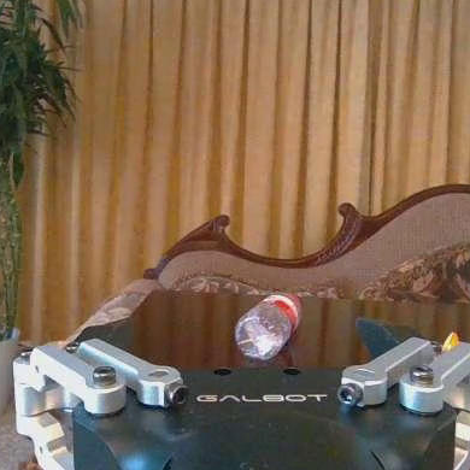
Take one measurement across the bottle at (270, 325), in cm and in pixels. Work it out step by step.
True span ≈ 6.1 cm
Edge pixels: (252, 307), (286, 341)
Span in pixels = √((286 - 252)² + (341 - 307)²) = 48 px
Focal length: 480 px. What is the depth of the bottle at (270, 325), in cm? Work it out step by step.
Distance from the camera = focal length · true span / span in pixels = 480 · 6.1 / 48 = 61.0 cm
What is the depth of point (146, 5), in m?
2.609
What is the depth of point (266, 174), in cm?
263.0
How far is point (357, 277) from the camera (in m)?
2.046
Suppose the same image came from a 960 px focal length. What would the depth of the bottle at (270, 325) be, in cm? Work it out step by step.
Distance from the camera = focal length · true span / span in pixels = 960 · 6.1 / 48 = 122.0 cm
